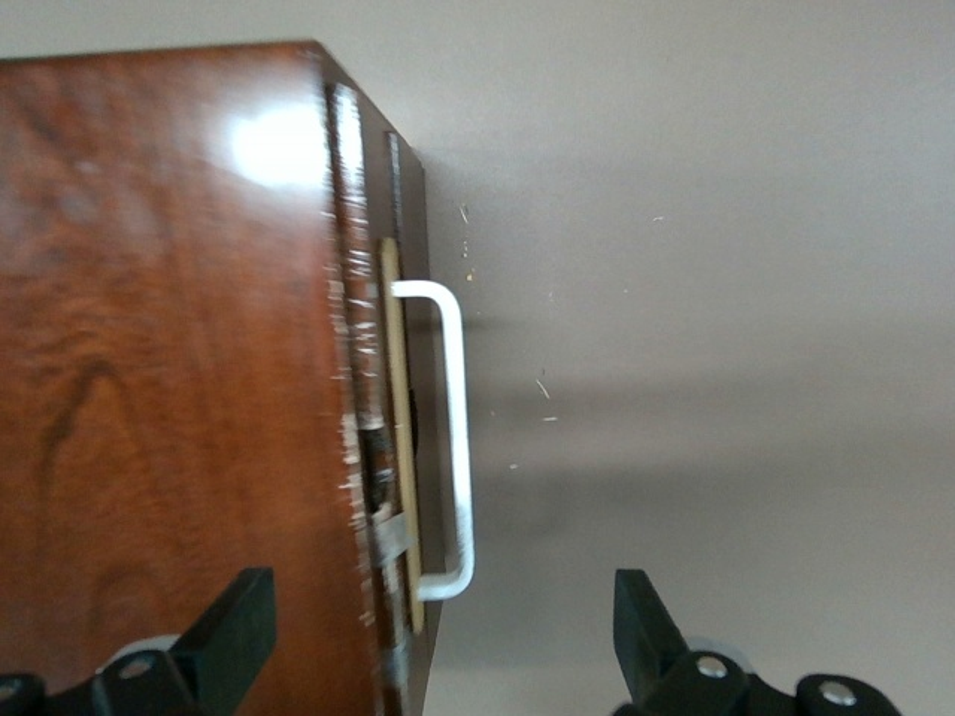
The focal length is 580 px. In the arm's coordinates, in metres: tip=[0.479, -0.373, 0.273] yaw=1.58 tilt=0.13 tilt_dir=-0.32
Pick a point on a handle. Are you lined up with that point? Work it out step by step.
Handle: at (457, 439)
Going straight down, the gripper lands at: (483, 370)
Offset right in the image ≈ -0.007 m
Offset up in the image ≈ -0.002 m
Image right, in the arm's axes = (cos(yaw), sin(yaw)) = (cos(1.58), sin(1.58)) = (-0.009, 1.000)
Image up, in the arm's axes = (-sin(yaw), cos(yaw)) = (-1.000, -0.009)
Move = offset right × image right + offset up × image up = -0.007 × (-0.009, 1.000) + (-0.002) × (-1.000, -0.009) = (0.002, -0.007) m
New position = tip + move = (0.479, -0.373) + (0.002, -0.007) = (0.481, -0.380) m
Length of the move = √(0.002² + (-0.007)²) = 0.007 m
Lined up (within 0.02 m)? 0.007 < 0.02, so yes
